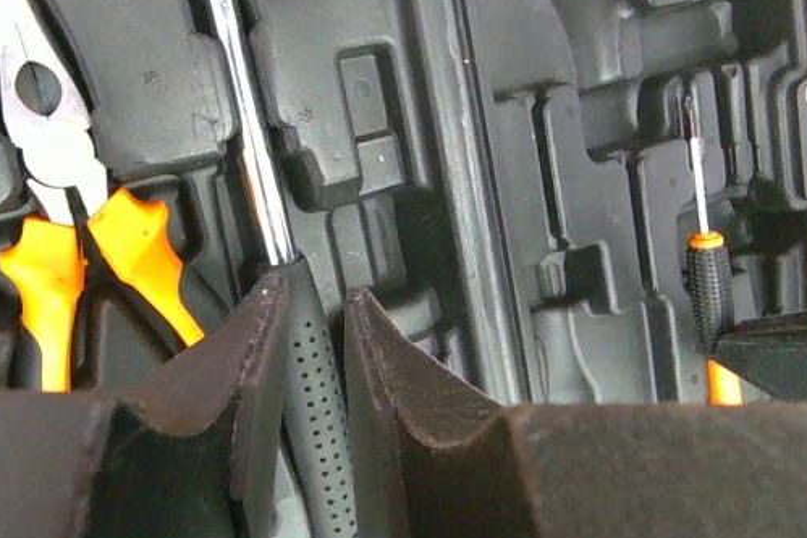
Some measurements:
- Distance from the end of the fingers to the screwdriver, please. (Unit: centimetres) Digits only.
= 15.4
